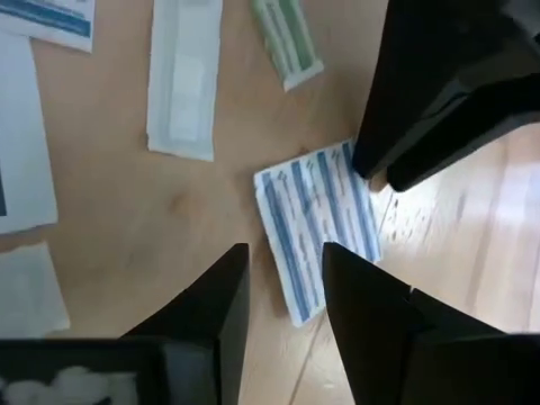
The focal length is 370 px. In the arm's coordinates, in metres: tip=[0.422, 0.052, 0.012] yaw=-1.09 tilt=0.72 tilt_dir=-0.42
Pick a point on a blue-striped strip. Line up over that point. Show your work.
Blue-striped strip: pixel (272, 198)
Where the gripper would land: (251, 256)
Error right in the image ~ 0.008 m
Error up in the image ~ 0.020 m
Image right, in the arm's axes = (cos(yaw), sin(yaw)) = (cos(-1.09), sin(-1.09)) = (0.462, -0.887)
Image up, in the arm's axes = (-sin(yaw), cos(yaw)) = (0.887, 0.462)
Move = error right * image right + error up * image up = 0.008 * (0.462, -0.887) + 0.020 * (0.887, 0.462) = (0.021, 0.002) m
Goal = tip + move = (0.422, 0.052) + (0.021, 0.002) = (0.443, 0.054) m
Length of the move = sqrt(0.021**2 + 0.002**2) = 0.021 m
Lined up before the move (within 0.02 m)? 0.021 >= 0.02, so no
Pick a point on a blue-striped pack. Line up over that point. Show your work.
Blue-striped pack: pixel (312, 190)
Where the gripper would land: (251, 256)
Error right in the image ~ 0.028 m
Error up in the image ~ 0.025 m
Image right, in the arm's axes = (cos(yaw), sin(yaw)) = (cos(-1.09), sin(-1.09)) = (0.462, -0.887)
Image up, in the arm's axes = (-sin(yaw), cos(yaw)) = (0.887, 0.462)
Move = error right * image right + error up * image up = 0.028 * (0.462, -0.887) + 0.025 * (0.887, 0.462) = (0.035, -0.013) m
Goal = tip + move = (0.422, 0.052) + (0.035, -0.013) = (0.457, 0.039) m
Length of the move = sqrt(0.035**2 + (-0.013)**2) = 0.037 m
Lined up before the move (within 0.02 m)? 0.037 >= 0.02, so no
